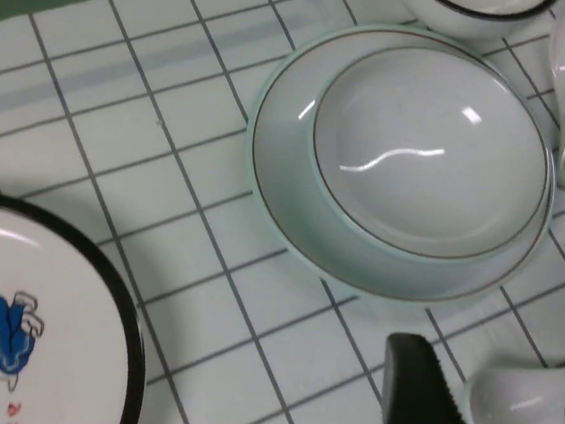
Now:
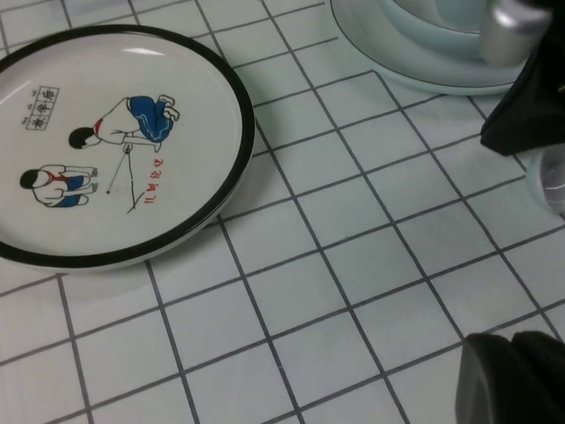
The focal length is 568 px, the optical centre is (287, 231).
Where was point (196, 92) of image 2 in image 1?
[68, 292]
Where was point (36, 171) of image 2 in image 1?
out of view
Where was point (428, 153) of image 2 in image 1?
[364, 377]
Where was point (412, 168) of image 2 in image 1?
[346, 400]
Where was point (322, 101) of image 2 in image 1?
[238, 293]
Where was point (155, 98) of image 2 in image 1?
[10, 298]
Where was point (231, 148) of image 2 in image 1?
[114, 399]
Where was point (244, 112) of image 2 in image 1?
[132, 346]
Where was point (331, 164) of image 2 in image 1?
[244, 393]
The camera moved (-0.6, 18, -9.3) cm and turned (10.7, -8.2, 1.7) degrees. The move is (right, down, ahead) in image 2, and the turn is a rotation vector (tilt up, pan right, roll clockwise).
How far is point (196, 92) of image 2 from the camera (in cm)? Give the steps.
Same point in image 1: (68, 292)
Lens distortion: small
With the camera's turn undone = (68, 292) rotated by (-10.7, 8.2, -1.7) degrees = (154, 403)
Parallax in y = 403 - 92 = 311 px
Pixels from centre = 403 - 231 = 172 px
Depth = (focal length × move down - pixels from centre × move ahead) / parallax = (568 × 18 - 172 × (-9.3)) / 311 = (10224 - (-1599.6)) / 311 = 11823.6 / 311 = 38.0 cm
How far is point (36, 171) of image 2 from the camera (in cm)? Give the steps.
Same point in image 1: out of view, so can't triangulate
Depth by eye ≈ 35.1 cm
